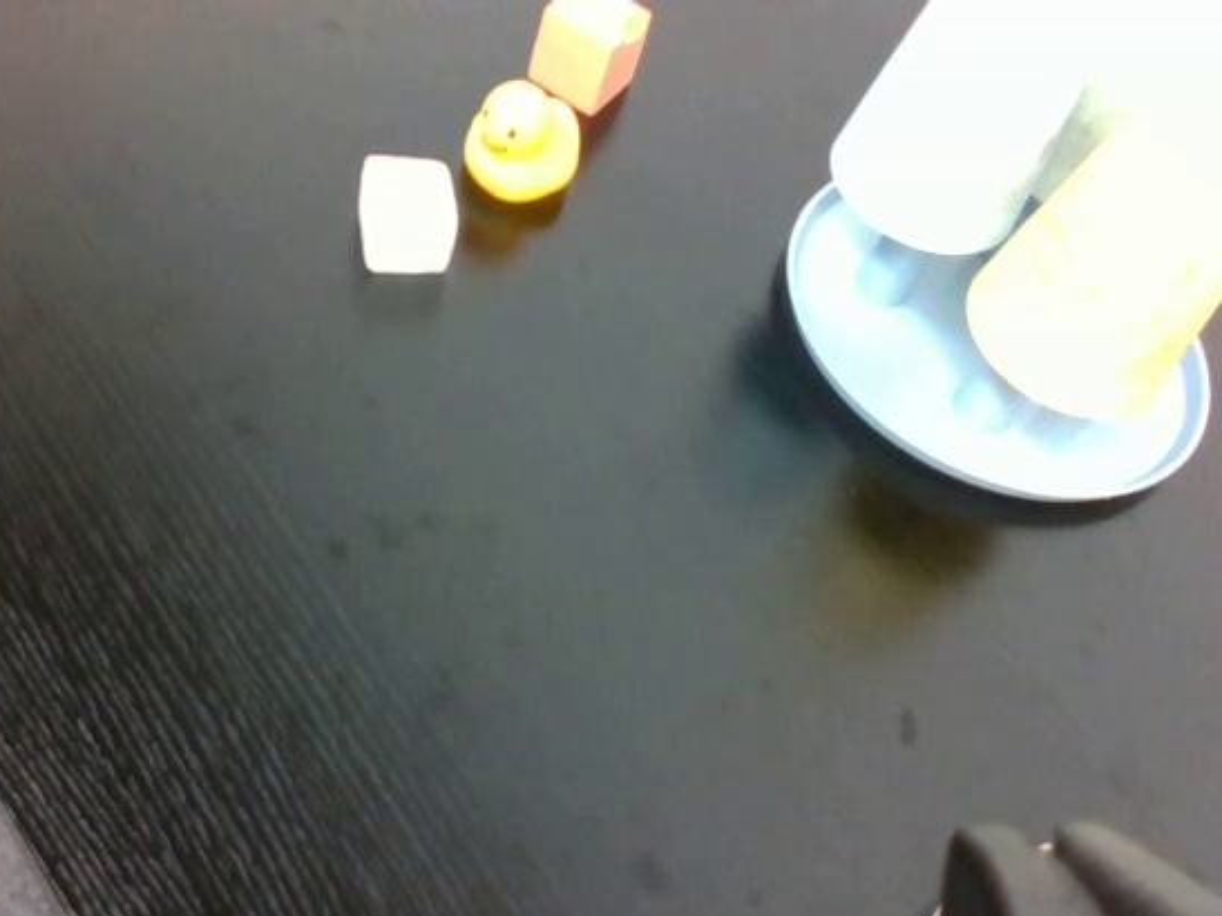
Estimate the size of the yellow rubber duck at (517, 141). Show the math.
Actual size ≈ 5.0 cm
Edge pixels: (475, 118), (574, 174)
Size in the image = √((574 − 475)² + (174 − 118)²) = 114 px
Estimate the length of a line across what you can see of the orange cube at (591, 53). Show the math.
Actual size ≈ 4.9 cm
Edge pixels: (536, 37), (637, 66)
Size in the image = √((637 − 536)² + (66 − 37)²) = 105 px
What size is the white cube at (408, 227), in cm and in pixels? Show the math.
Actual size ≈ 5.0 cm
Edge pixels: (408, 157), (408, 273)
Size in the image = 273 − 157 = 116 px
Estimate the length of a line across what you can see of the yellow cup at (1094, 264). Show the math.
Actual size ≈ 7.1 cm
Edge pixels: (1033, 214), (1188, 343)
Size in the image = √((1188 − 1033)² + (343 − 214)²) = 202 px
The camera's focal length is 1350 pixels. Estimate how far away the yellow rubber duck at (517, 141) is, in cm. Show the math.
Distance = focal length × actual size ÷ size in the image = 1350 × 5.0 ÷ 114 = 59.2 cm
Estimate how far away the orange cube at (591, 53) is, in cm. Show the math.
Distance = focal length × actual size ÷ size in the image = 1350 × 4.9 ÷ 105 = 63.0 cm
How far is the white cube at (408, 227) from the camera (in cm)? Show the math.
Distance = focal length × actual size ÷ size in the image = 1350 × 5.0 ÷ 116 = 58.2 cm
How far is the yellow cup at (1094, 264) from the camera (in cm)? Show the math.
Distance = focal length × actual size ÷ size in the image = 1350 × 7.1 ÷ 202 = 47.5 cm
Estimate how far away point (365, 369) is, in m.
0.528
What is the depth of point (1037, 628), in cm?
52.0
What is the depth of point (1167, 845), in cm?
47.8
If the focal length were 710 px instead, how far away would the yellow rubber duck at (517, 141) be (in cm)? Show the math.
Distance = focal length × actual size ÷ size in the image = 710 × 5.0 ÷ 114 = 31.1 cm
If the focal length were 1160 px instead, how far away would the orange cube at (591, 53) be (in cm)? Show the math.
Distance = focal length × actual size ÷ size in the image = 1160 × 4.9 ÷ 105 = 54.1 cm
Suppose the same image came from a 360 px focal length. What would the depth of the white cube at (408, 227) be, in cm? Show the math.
Distance = focal length × actual size ÷ size in the image = 360 × 5.0 ÷ 116 = 15.5 cm
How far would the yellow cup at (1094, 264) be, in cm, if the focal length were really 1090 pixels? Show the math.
Distance = focal length × actual size ÷ size in the image = 1090 × 7.1 ÷ 202 = 38.3 cm
